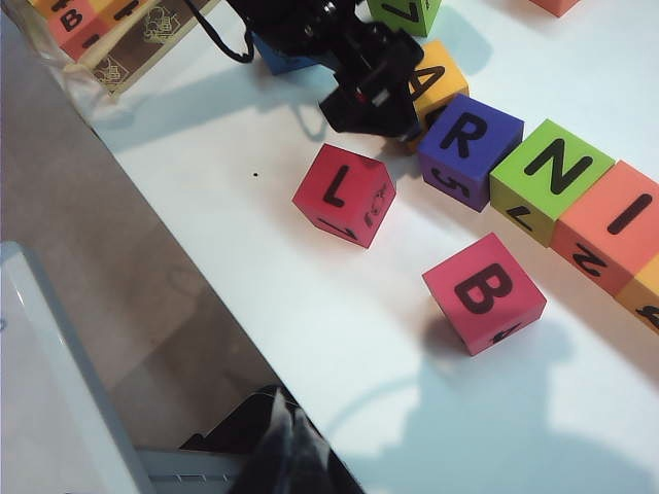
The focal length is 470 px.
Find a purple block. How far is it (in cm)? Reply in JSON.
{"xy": [472, 136], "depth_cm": 30.9}
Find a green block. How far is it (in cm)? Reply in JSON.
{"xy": [541, 179], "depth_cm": 28.6}
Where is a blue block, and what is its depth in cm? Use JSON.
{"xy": [280, 64], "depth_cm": 43.5}
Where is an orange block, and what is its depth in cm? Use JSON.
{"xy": [608, 234], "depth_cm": 26.4}
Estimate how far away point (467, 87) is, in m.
0.325
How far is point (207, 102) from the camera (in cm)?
46.4
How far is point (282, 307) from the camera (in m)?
0.365
